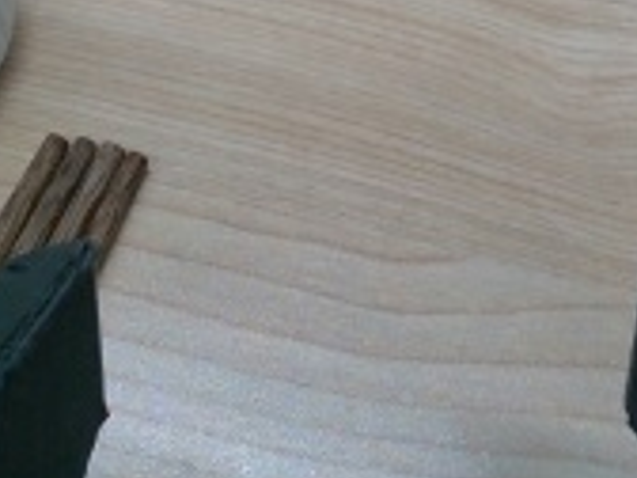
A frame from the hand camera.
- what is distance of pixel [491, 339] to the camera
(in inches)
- 5.4 in or so.
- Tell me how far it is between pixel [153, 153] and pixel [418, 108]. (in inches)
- They're about 2.1 in apart.
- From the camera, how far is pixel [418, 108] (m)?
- Estimated at 0.164 m.
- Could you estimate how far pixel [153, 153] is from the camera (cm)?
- I'd estimate 15.7 cm.
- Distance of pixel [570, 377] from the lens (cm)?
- I'd estimate 13.5 cm.
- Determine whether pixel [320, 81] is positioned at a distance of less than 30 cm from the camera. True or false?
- True
